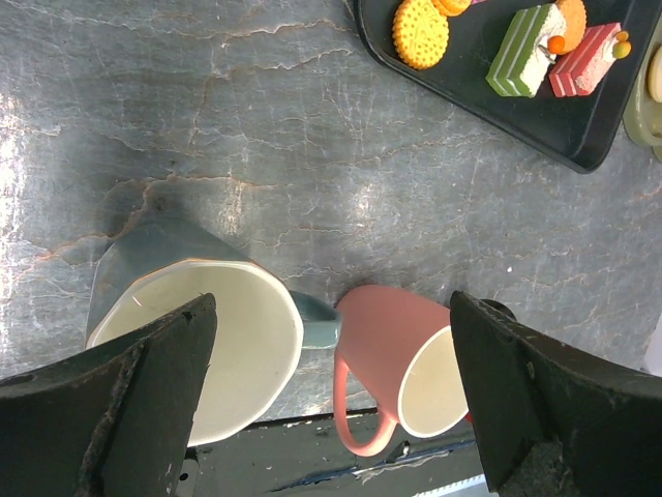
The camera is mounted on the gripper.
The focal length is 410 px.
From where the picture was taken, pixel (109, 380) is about eight centimetres away.
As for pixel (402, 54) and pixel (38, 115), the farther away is pixel (402, 54).
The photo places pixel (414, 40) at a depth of twenty-nine centimetres.
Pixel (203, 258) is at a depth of fifteen centimetres.
